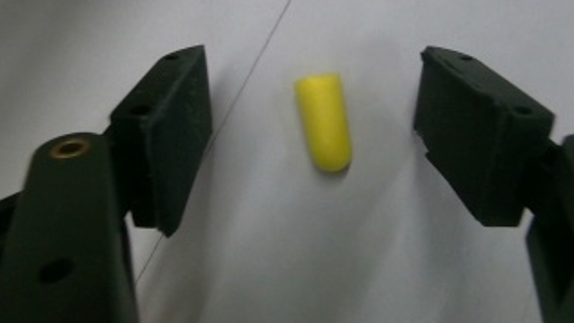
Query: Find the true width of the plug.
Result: 1.1 cm
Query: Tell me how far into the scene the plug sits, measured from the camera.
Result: 9.9 cm
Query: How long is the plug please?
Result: 2.6 cm
